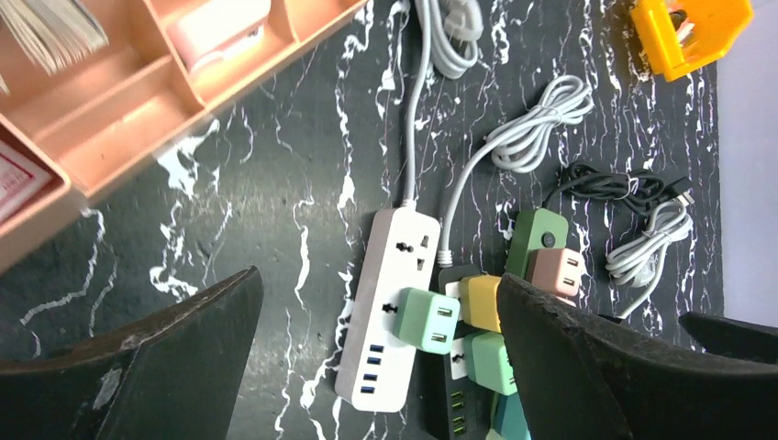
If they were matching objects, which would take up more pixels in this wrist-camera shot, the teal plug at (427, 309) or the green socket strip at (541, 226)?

the teal plug

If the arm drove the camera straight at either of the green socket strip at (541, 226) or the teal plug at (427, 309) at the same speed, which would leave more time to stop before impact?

the green socket strip

